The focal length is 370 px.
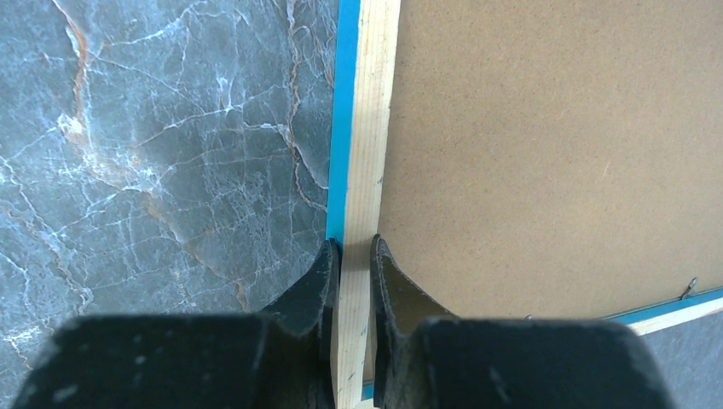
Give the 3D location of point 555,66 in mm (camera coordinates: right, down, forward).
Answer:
(90, -64, 169)

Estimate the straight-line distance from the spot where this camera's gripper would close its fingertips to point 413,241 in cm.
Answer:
3.6

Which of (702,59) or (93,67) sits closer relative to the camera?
(93,67)

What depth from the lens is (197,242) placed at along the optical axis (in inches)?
5.49

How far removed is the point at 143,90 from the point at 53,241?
0.06m

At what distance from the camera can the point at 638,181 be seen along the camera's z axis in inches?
8.71

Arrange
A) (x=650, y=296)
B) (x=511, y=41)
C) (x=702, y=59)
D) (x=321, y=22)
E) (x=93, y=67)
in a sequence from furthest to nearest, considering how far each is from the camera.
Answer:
(x=650, y=296)
(x=702, y=59)
(x=511, y=41)
(x=321, y=22)
(x=93, y=67)

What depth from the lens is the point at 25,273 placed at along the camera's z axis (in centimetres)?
12.1

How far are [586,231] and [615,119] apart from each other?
66 mm

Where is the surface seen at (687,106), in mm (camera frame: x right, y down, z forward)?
(192, -58, 214)

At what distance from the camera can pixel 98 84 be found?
0.11m

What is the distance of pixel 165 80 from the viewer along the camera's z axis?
0.12 meters

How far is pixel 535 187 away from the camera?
0.628ft

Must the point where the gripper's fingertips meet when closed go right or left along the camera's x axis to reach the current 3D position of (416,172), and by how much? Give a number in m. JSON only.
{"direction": "right", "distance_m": 0.026}

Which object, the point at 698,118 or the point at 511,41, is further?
the point at 698,118

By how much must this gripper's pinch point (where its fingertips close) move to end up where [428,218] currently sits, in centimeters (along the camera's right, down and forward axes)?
(3.4, -1.1, 2.3)

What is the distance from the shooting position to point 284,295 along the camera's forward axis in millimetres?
91

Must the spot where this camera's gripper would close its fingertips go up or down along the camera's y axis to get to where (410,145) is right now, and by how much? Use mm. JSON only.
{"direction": "up", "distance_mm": 42}

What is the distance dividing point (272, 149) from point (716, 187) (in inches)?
12.11

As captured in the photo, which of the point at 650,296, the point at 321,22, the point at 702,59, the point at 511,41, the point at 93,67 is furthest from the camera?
the point at 650,296

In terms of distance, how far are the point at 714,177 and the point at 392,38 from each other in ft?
0.87

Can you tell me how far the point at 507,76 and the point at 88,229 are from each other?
174 millimetres

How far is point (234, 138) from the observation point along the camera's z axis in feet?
0.43

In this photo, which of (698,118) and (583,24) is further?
(698,118)

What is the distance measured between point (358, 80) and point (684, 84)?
0.20m

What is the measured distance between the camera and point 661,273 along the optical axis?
271 mm

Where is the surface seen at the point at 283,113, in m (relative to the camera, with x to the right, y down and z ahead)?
(-0.028, -0.034, 0.136)
